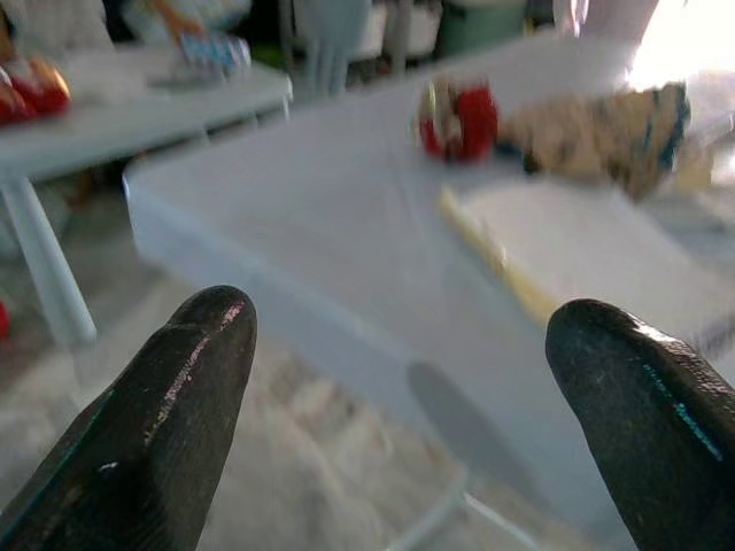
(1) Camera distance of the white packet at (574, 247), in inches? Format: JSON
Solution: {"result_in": 8.9}
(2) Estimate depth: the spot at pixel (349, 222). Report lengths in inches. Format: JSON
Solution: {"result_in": 9.5}
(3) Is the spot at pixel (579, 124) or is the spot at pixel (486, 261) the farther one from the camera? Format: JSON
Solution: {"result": "spot at pixel (579, 124)"}
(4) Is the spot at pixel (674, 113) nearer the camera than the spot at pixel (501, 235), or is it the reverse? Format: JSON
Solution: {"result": "spot at pixel (501, 235)"}
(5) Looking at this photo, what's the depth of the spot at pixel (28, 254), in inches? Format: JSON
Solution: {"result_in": 35.6}
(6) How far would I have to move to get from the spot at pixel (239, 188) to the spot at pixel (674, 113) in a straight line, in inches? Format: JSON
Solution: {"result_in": 10.4}
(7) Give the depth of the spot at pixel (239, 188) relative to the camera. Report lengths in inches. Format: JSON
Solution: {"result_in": 10.3}
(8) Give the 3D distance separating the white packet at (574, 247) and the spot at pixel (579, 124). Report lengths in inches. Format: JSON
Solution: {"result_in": 4.5}
